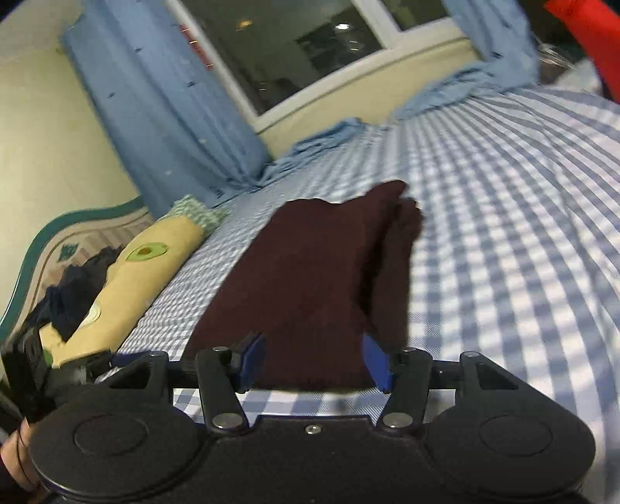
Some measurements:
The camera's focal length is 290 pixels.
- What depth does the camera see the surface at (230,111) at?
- 119.1 centimeters
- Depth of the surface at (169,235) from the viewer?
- 91.9 centimeters
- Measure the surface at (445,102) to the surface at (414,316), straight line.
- 94.5 centimeters
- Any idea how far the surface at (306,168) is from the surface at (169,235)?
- 57.5 centimeters
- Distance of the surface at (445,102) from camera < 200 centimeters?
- Yep
